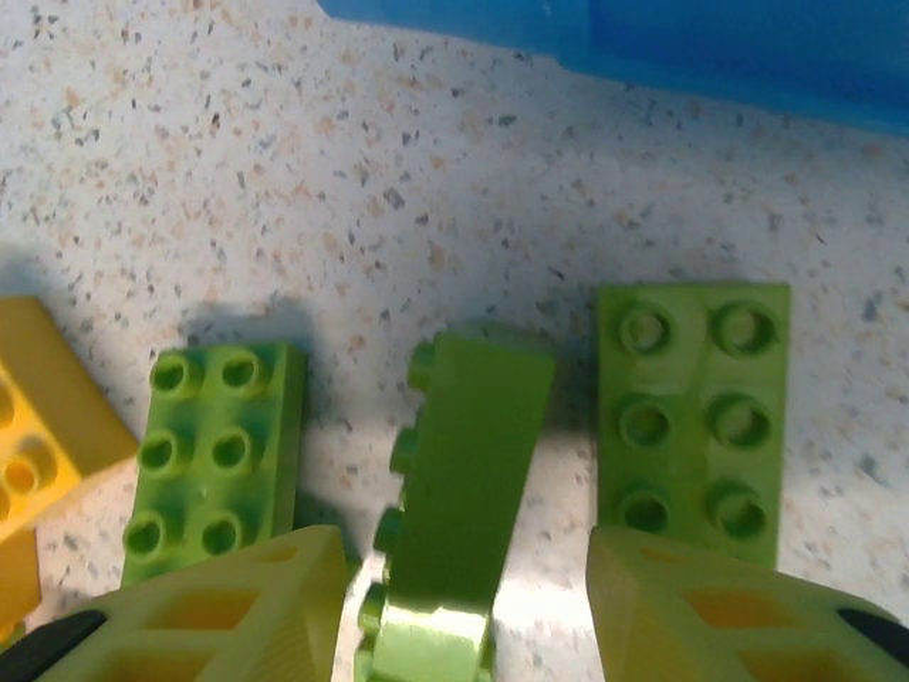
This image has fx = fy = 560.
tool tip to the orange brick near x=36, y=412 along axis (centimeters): 3.2
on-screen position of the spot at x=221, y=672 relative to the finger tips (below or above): below
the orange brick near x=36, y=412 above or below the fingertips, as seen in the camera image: above
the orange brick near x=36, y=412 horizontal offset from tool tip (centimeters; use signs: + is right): -9.2
